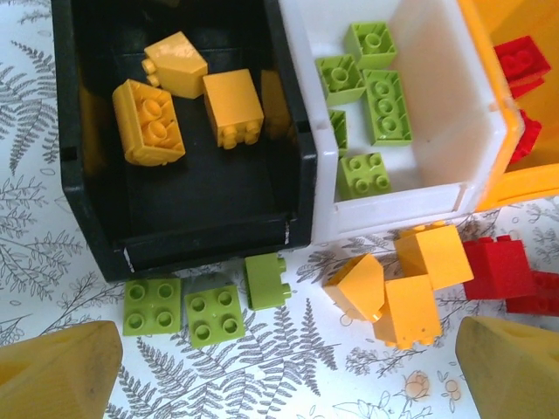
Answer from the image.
After a horizontal flip of the image, would the red lego at (500, 265) sit on the left side of the green lego at (214, 314)?
Options: yes | no
yes
If the image's left-right axis were kept as is, which side of the green lego at (214, 314) would the red lego at (500, 265) be on: left or right?
Options: left | right
right
